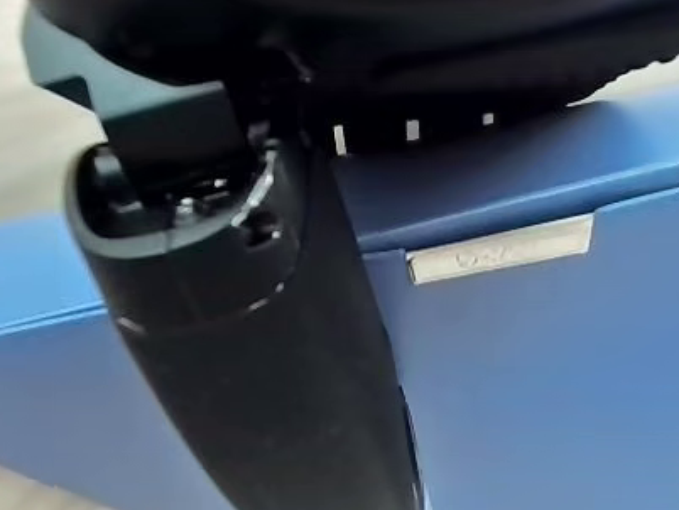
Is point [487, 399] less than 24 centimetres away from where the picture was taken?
Yes.
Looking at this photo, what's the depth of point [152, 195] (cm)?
6.2
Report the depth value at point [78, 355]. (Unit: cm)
11.3
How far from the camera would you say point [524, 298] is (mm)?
90
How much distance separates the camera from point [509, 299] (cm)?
9.0
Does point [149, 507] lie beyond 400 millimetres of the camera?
No.
